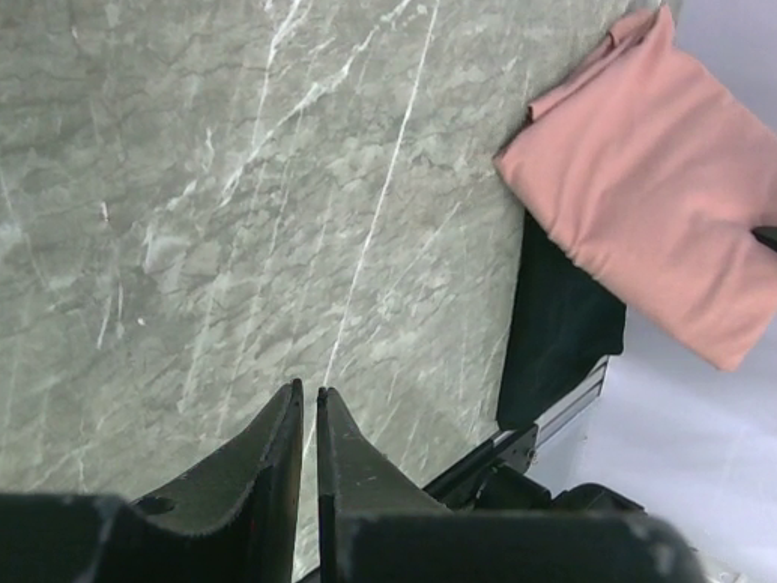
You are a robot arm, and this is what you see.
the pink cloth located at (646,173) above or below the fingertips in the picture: Above.
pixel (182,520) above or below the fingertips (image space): Below.
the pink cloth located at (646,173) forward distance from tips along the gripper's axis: 31 centimeters.
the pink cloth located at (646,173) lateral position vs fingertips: Right 25 centimeters.
